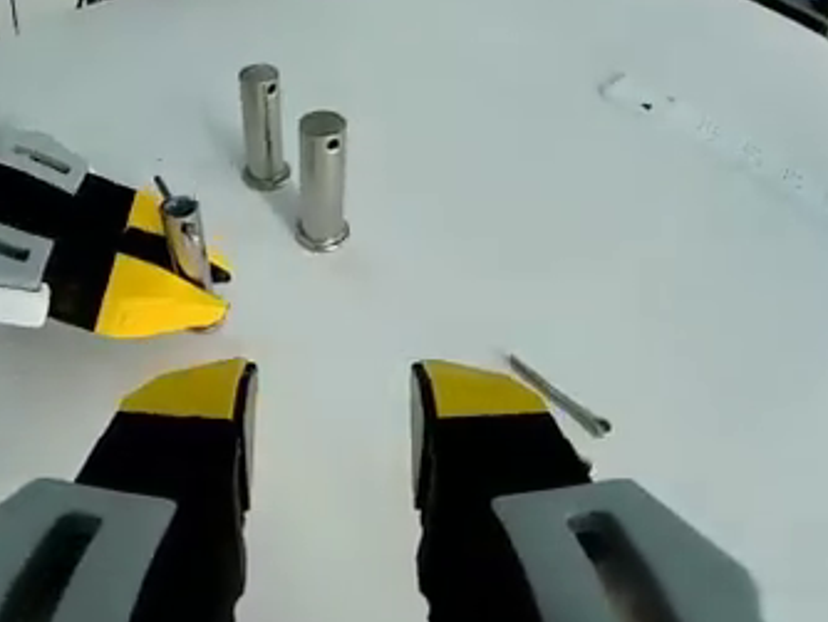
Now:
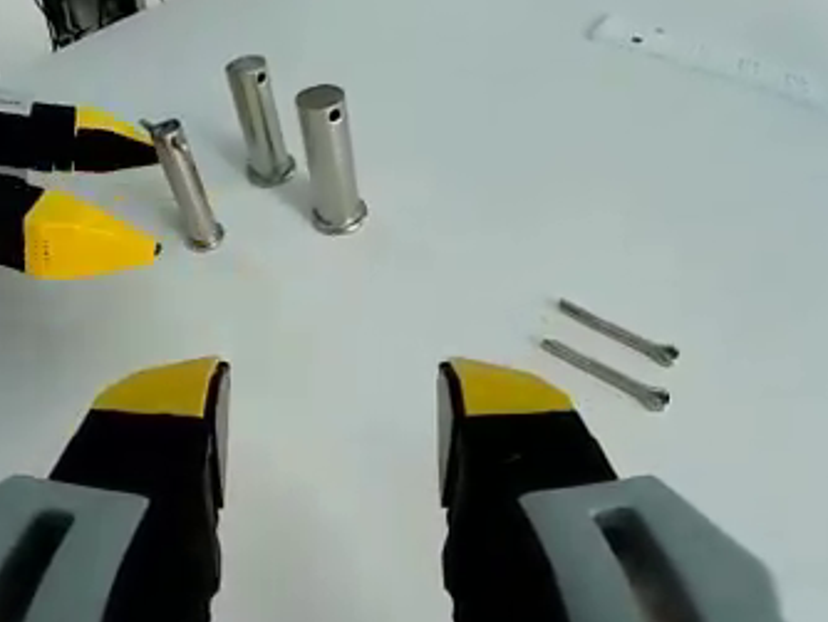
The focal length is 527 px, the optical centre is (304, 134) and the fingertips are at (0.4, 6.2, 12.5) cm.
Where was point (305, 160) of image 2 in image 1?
[299, 175]
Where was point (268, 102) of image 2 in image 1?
[274, 113]
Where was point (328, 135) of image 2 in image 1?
[324, 160]
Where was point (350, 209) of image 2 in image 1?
[333, 230]
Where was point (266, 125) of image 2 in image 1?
[268, 134]
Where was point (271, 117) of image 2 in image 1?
[274, 127]
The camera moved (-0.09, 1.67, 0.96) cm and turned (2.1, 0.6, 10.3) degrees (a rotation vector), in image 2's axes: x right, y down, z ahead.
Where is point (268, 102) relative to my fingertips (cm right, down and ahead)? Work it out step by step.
In image 1: (274, 113)
Lens distortion: small
Without the rotation = (274, 113) rotated by (-2.1, -0.6, -10.3) degrees = (267, 138)
Parallax in y = 138 - 102 = 36 px
Pixels from centre = 138 - 134 = 4 px
Depth = (focal length · move down - pixels from centre · move ahead) / parallax = (527 · 1.67 - 4 · 0.96) / 36 = (880.09 - 3.84) / 36 = 876.25 / 36 = 24.3 cm
Right of the camera = (x - centre x) · depth / focal length = (268 - 304) · 24.3 / 527 = -1.7 cm
Down from the camera = (y - centre y) · depth / focal length = (102 - 134) · 24.3 / 527 = -1.5 cm
From the fingertips = (right, down, depth) - fingertips = (-1.7, -1.5, 24.3) - (0.4, 6.2, 12.5) = (-2.1, -7.7, 11.8) cm
Between the fingers? no
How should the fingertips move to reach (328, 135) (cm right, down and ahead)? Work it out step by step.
In image 1: (324, 160)
Lens distortion: small
Without the rotation = (324, 160) rotated by (-2.1, -0.6, -10.3) degrees = (325, 176)
Parallax in y = 176 - 135 = 41 px
Pixels from centre = 176 - 134 = 42 px
Depth = (focal length · move down - pixels from centre · move ahead) / parallax = (527 · 1.67 - 42 · 0.96) / 41 = (880.09 - 40.32) / 41 = 839.77 / 41 = 20.5 cm
Right of the camera = (x - centre x) · depth / focal length = (328 - 304) · 20.5 / 527 = 0.9 cm
Down from the camera = (y - centre y) · depth / focal length = (135 - 134) · 20.5 / 527 = 0.0 cm
From the fingertips = (right, down, depth) - fingertips = (0.9, 0.0, 20.5) - (0.4, 6.2, 12.5) = (0.5, -6.2, 8.0) cm
Between the fingers? no
